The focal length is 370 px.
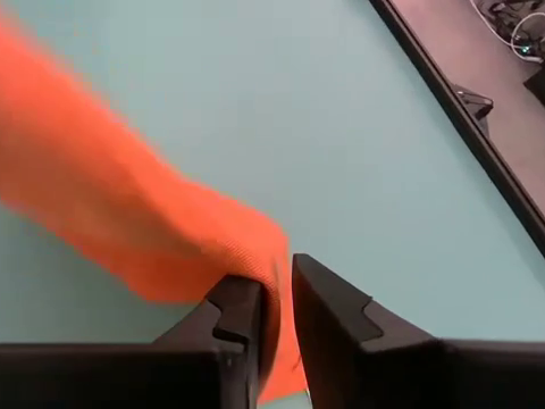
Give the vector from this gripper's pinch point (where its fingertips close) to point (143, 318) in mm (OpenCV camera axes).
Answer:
(-101, 69, 164)

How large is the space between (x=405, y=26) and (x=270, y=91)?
25.6 cm

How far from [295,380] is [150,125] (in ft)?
0.835

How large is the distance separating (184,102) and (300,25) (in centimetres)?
20.8

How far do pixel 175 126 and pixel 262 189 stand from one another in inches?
4.09

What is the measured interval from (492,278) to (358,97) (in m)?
0.249

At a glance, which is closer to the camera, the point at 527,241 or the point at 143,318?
the point at 143,318

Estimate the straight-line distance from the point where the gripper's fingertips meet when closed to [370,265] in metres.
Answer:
0.267

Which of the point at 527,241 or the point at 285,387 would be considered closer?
the point at 285,387

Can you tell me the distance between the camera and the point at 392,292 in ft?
1.157

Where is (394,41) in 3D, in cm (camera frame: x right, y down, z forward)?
(16.9, -22.7, 52.6)

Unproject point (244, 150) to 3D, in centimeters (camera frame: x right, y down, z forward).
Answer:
(-2.8, -5.4, 36.4)

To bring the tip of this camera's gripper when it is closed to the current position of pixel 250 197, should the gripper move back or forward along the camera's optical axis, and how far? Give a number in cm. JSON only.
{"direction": "forward", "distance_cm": 23.4}

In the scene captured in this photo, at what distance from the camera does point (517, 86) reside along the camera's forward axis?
2216 mm

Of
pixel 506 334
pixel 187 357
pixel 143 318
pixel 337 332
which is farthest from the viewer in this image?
pixel 506 334

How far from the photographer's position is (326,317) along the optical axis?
73 millimetres

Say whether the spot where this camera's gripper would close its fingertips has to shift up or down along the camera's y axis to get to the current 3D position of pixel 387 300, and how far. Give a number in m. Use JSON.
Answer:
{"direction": "down", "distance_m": 0.070}

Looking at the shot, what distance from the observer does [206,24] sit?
1.370ft

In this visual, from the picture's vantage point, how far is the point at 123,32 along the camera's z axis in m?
0.375

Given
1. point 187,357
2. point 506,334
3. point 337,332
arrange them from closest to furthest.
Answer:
point 187,357 → point 337,332 → point 506,334

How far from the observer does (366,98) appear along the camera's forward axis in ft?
1.498

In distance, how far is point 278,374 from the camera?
277mm

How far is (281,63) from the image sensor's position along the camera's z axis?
17.05 inches

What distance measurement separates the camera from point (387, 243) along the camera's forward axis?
14.78 inches

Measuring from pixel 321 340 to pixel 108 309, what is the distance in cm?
23.8

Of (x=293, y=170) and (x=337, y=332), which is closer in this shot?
(x=337, y=332)

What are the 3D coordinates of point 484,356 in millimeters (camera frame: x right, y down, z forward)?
(20, 14, 36)
